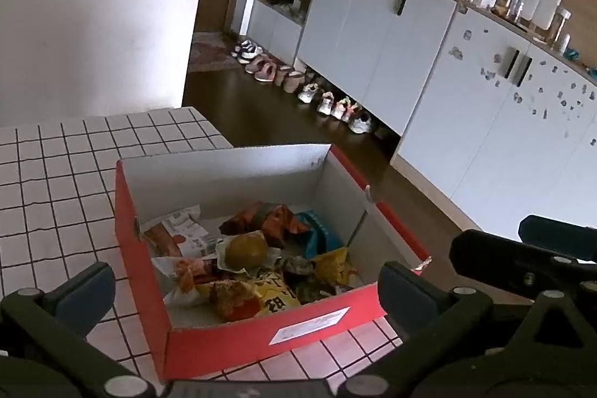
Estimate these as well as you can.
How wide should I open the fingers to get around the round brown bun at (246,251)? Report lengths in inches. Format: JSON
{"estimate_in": 1.7}
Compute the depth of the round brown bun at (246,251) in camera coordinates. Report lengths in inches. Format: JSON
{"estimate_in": 16.0}
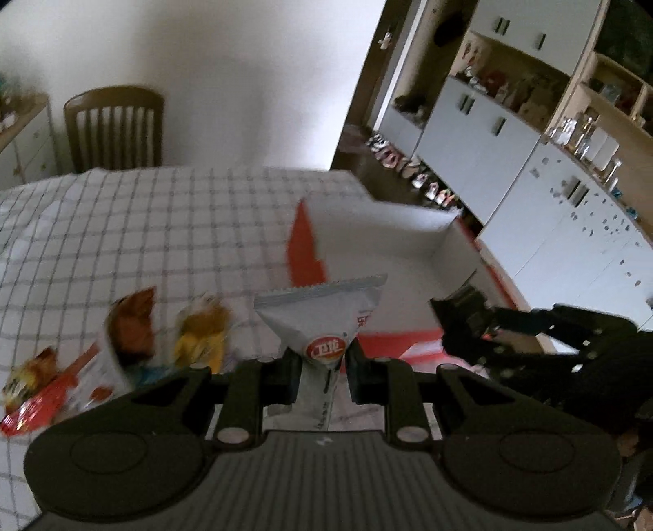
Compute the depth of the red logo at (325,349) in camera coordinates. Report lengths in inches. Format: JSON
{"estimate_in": 4.6}
